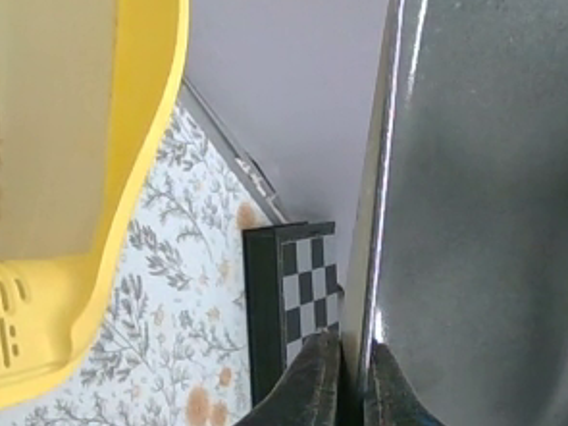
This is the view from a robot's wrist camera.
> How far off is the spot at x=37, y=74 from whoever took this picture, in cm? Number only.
49.7
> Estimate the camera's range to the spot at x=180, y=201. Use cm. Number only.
69.9
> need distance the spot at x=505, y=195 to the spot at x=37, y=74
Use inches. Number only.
15.3
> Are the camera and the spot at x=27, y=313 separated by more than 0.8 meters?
no
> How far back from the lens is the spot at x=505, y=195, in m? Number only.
0.177
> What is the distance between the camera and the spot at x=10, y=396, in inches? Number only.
15.9
